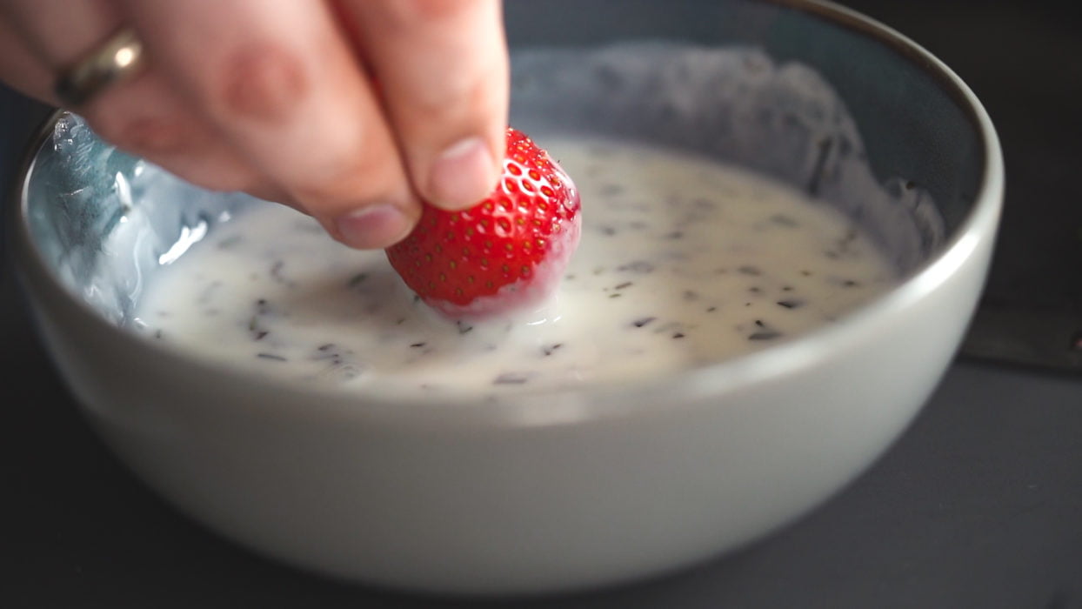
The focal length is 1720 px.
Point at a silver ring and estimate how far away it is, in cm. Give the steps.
Position in the image: (101, 70)
Endpoints: (58, 97), (141, 41)
Span in the image = √((141 − 58)² + (97 − 41)²) = 100 px
True span ≈ 1.4 cm
Distance from the camera = focal length × true span / span in the image = 1720 × 1.4 / 100 = 24.1 cm
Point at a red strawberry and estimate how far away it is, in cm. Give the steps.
Position in the image: (496, 240)
Endpoints: (422, 297), (571, 182)
Span in the image = √((571 − 422)² + (297 − 182)²) = 188 px
True span ≈ 3.4 cm
Distance from the camera = focal length × true span / span in the image = 1720 × 3.4 / 188 = 31.1 cm
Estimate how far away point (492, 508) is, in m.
0.236
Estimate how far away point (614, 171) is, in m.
0.402
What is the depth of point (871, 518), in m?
0.290
